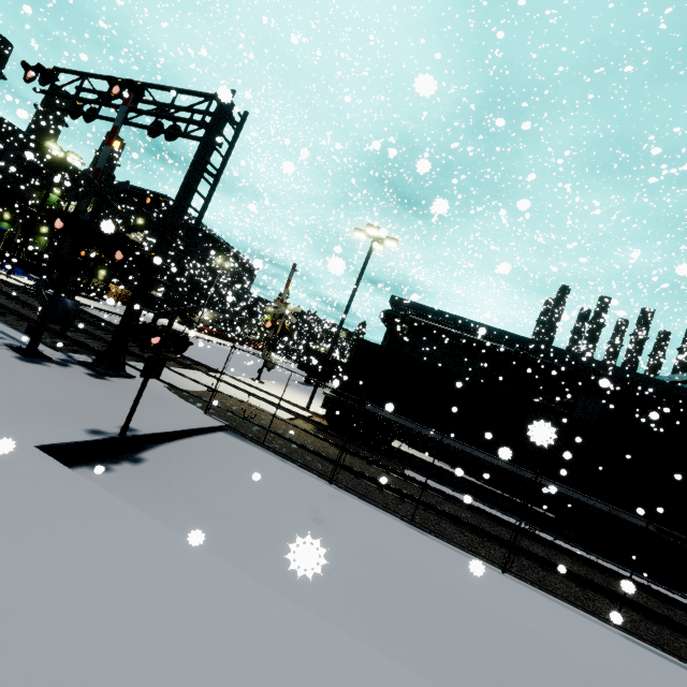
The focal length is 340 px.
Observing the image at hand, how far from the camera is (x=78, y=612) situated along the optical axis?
2748 millimetres

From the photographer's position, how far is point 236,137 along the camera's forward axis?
1079cm

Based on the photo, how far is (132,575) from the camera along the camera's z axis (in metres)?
3.29

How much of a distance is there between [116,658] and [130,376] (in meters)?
9.08

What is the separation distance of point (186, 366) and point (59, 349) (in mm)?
5349

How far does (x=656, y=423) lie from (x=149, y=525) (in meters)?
25.3

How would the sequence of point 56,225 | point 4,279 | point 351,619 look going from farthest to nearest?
point 4,279, point 56,225, point 351,619

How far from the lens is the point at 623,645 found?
20.3 ft

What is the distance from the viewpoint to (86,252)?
990 inches

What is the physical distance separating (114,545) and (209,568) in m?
1.01

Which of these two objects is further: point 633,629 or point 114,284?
point 114,284

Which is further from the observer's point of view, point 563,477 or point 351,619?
point 563,477

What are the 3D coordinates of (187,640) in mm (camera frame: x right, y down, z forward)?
(-1305, 2479, 2869)

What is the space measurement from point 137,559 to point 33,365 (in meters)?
7.10

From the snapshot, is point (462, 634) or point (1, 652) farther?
point (462, 634)

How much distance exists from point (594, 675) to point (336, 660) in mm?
4486

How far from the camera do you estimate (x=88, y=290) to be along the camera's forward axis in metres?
36.0

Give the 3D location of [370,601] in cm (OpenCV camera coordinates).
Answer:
(40, 377, 502)

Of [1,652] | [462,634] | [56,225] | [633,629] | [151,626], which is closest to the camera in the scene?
[1,652]

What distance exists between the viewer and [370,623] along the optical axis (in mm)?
4617

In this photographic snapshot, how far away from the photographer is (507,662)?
478 centimetres

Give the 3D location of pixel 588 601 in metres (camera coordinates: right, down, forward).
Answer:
(5.19, 5.46, 7.27)

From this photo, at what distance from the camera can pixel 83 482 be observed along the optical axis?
14.5 feet
